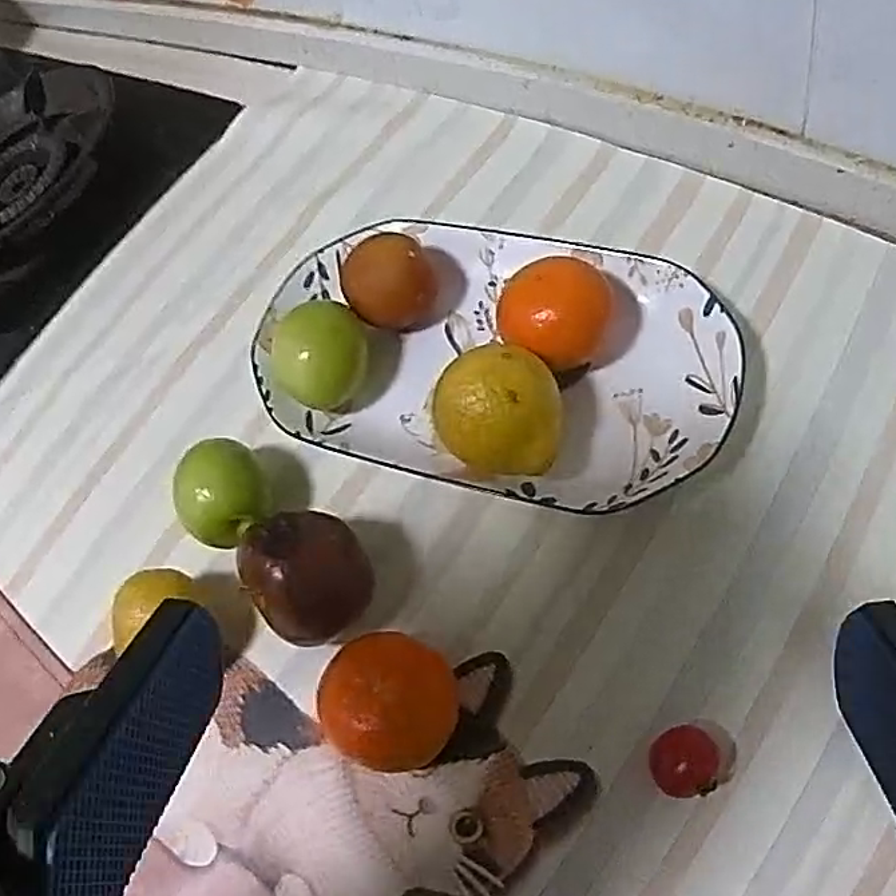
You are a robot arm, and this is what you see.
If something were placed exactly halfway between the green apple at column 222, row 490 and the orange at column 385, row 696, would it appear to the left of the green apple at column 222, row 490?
no

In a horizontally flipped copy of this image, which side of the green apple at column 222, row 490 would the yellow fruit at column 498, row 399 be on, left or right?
left

